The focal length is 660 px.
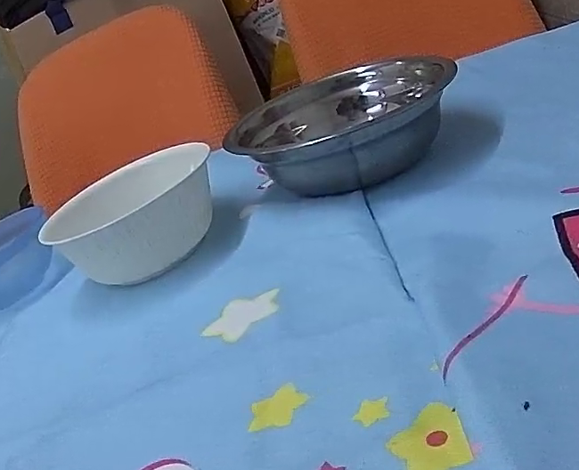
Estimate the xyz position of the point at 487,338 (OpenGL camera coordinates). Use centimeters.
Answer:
(6.5, -3.3, -20.8)

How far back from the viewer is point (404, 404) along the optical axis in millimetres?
199

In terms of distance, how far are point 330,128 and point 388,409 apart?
24.2cm

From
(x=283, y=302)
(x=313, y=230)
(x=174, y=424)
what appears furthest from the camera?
(x=313, y=230)

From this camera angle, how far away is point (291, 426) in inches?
8.28

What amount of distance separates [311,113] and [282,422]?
0.251m

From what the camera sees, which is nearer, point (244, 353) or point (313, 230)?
point (244, 353)

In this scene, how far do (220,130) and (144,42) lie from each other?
0.592ft

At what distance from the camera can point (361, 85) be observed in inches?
16.54

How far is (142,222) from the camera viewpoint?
338 millimetres

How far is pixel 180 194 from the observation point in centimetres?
34.7

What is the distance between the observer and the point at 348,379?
22.1 centimetres

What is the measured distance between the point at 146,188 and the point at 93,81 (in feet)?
1.959

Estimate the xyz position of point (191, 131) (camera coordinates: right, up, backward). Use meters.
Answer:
(-0.136, 0.147, -0.920)

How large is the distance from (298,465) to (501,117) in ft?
0.868

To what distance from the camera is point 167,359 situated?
0.928ft

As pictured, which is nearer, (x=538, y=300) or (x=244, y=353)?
(x=538, y=300)

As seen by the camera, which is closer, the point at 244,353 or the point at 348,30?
the point at 244,353

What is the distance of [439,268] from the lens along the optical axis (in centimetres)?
25.8

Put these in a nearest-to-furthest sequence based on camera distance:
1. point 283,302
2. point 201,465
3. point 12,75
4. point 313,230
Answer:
point 201,465 → point 283,302 → point 313,230 → point 12,75

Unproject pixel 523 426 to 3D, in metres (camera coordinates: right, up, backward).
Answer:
(0.064, -0.051, -0.168)

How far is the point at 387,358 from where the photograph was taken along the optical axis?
0.731 feet

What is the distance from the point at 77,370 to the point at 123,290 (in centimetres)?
7.3
